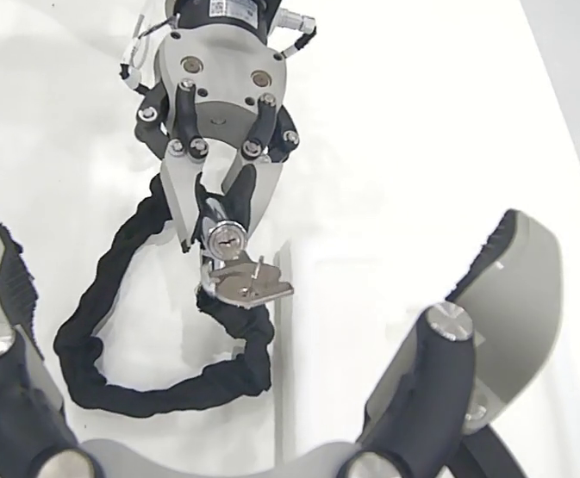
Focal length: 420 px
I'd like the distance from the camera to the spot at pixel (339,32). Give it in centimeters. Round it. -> about 42 cm
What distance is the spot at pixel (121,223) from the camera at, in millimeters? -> about 327 mm
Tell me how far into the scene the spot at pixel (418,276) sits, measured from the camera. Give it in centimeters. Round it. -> about 32 cm
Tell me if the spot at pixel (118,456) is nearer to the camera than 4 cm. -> no
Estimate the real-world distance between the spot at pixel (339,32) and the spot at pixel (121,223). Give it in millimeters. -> about 296 mm
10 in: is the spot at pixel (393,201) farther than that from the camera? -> yes
